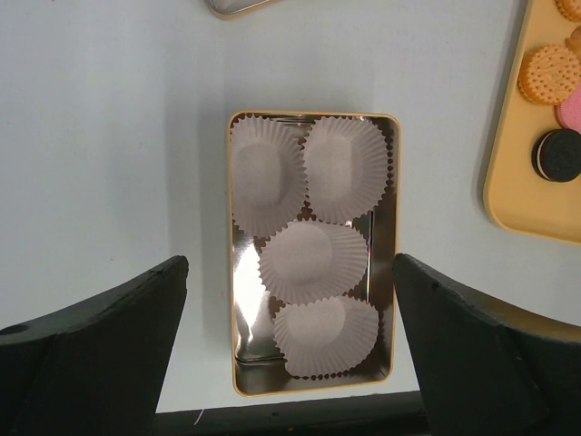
1. To push the black cookie seen at x=557, y=149 off the farther of the photo's left and right edges, which side of it do I poke, left or right?
right
2. If every pixel's y were replaced by height minus y, which side would the pink cookie seen at x=567, y=111 land on, left or right?
right
3. Sweeping a ruler's edge bottom-to-top across the picture, which object does it meet first, the black cookie seen at x=557, y=149 or the orange cookie seen at x=549, y=76?
the black cookie
